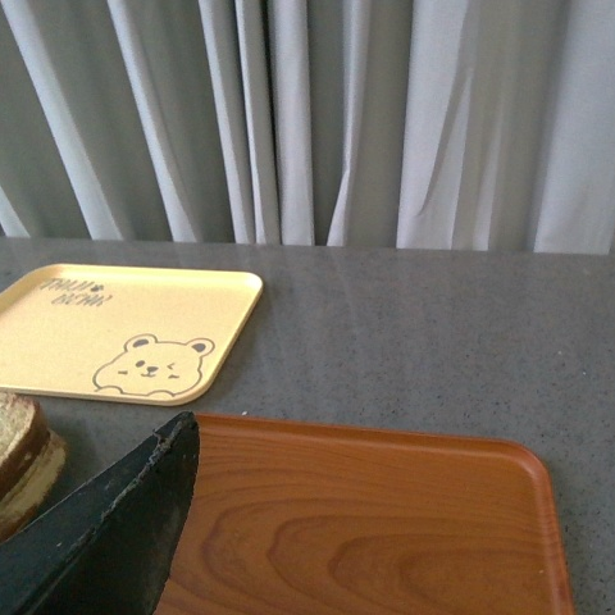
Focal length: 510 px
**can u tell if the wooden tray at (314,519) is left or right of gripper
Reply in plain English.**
Left, I think.

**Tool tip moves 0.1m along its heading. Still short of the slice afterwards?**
yes

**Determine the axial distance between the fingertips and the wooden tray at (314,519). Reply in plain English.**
The wooden tray at (314,519): 0.159m.

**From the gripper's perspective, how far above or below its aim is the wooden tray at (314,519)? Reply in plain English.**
That's 0.232m down, gripper frame.

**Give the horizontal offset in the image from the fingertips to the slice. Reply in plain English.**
Probably 0.231m to the left.

